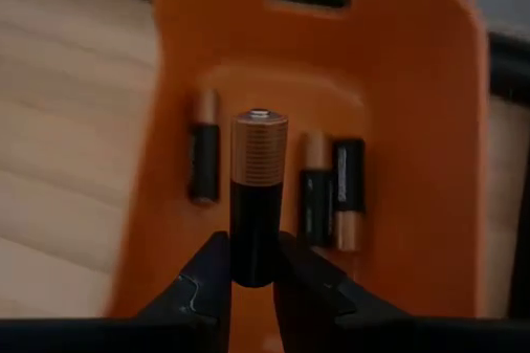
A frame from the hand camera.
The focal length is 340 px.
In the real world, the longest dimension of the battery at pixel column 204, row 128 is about 2.1 inches.
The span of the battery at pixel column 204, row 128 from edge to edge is 0.5 inches.
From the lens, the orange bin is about 5.8 inches away.
